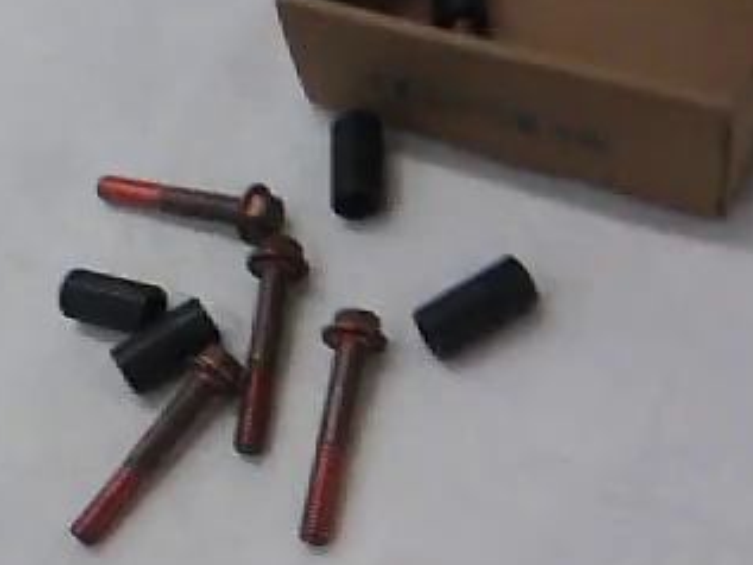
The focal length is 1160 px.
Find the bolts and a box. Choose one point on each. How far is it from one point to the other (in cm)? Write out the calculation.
Bolts: at (336, 423), depth ≈ 34.9 cm
Box: at (571, 89), depth ≈ 33.9 cm
Gap across the image ≈ 11.8 cm
Depth gap = 34.9 − 33.9 = 1.0 cm
Distance = √(gap across the image² + depth gap²) = √(11.8² + 1.0²) = 11.8 cm
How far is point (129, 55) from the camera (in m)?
0.462
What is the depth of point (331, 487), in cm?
34.2
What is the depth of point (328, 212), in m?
0.399
